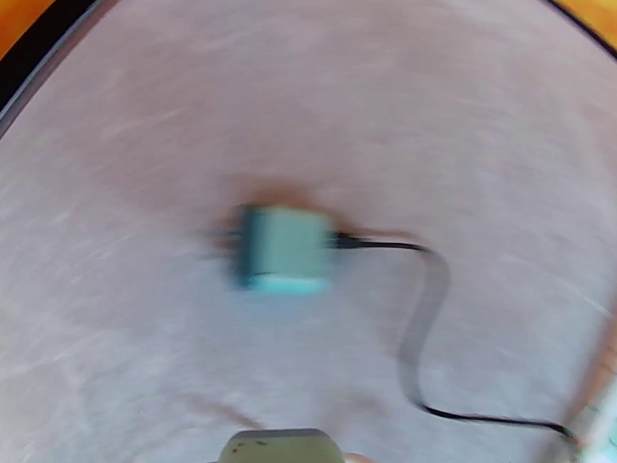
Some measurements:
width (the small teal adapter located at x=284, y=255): 47 millimeters.
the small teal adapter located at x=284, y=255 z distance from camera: 232 millimeters.
